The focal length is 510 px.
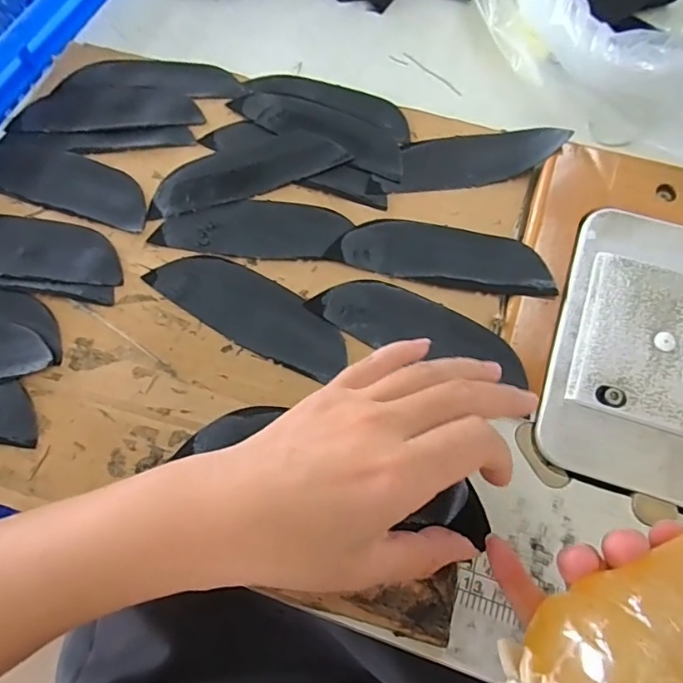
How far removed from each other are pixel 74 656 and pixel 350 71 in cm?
53.6

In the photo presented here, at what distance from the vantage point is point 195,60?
0.436 meters

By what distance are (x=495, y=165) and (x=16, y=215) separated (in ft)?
1.142

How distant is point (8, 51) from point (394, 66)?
12.47 inches

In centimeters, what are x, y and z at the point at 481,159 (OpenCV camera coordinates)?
(10.5, -13.6, 38.1)

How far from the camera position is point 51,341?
320mm

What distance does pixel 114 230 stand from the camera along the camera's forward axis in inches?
14.03

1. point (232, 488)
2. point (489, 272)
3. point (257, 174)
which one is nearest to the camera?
point (232, 488)

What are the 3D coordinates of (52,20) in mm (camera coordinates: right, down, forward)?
(-250, -278, 442)

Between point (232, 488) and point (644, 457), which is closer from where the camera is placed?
point (232, 488)

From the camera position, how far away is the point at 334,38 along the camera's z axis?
0.455 meters

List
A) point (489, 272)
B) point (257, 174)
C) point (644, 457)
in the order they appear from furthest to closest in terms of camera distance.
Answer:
1. point (257, 174)
2. point (489, 272)
3. point (644, 457)

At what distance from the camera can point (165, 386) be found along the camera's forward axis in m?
0.313

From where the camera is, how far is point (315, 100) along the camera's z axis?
41.2 centimetres

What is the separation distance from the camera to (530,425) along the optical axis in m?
0.311

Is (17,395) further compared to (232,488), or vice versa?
(17,395)

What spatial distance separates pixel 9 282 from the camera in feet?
1.103

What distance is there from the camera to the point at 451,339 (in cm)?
32.8

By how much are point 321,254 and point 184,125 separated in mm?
162

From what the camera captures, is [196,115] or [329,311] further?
[196,115]

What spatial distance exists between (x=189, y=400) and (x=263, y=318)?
6.9 cm

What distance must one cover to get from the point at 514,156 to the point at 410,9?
0.202 meters

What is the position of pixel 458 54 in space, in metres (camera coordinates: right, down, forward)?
(0.102, -0.250, 0.445)
